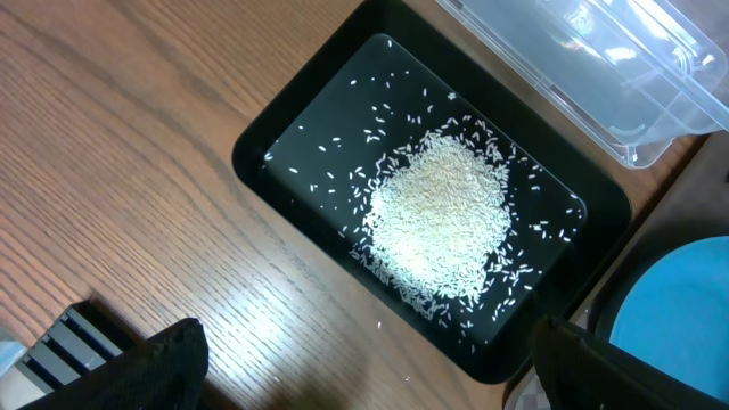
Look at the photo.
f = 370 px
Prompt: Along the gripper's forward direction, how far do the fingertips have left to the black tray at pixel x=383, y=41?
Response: 281 millimetres

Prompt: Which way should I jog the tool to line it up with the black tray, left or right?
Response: Right

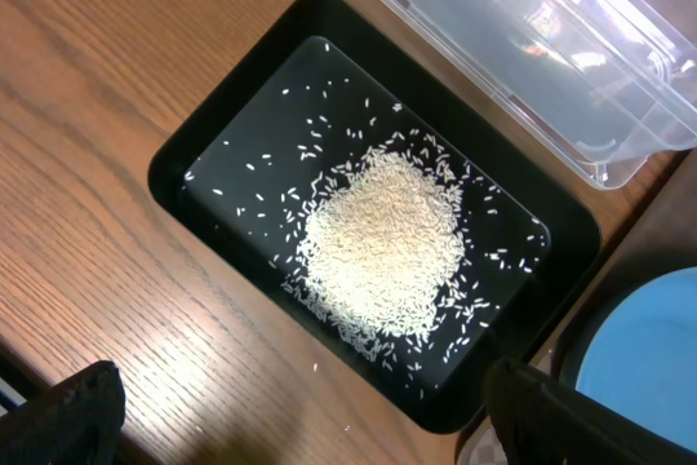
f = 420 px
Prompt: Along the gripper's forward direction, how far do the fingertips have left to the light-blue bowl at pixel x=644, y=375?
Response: 166 millimetres

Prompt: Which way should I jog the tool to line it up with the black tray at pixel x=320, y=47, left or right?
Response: Right

